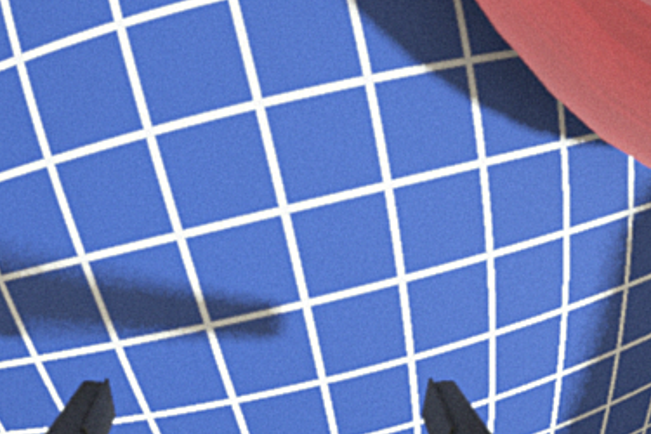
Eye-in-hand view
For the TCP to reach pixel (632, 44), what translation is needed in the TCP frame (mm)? 104 to the right; 90 up; 28 forward
